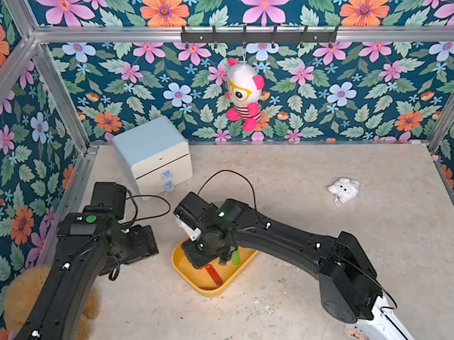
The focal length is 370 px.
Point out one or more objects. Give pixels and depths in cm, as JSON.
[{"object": "pink white hanging doll", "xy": [245, 85], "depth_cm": 98.1}, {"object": "brown teddy bear", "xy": [24, 289], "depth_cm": 70.1}, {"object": "white plush sheep toy", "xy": [345, 190], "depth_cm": 106.3}]
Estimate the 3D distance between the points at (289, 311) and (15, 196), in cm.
74.0
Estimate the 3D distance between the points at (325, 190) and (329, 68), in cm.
35.6
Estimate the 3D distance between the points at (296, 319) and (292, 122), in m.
0.62
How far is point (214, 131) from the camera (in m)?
1.23
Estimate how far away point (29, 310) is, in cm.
69.7
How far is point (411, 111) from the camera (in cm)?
117.2
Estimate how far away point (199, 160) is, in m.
1.20
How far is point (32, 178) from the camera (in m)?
1.01
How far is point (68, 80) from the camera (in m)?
1.08
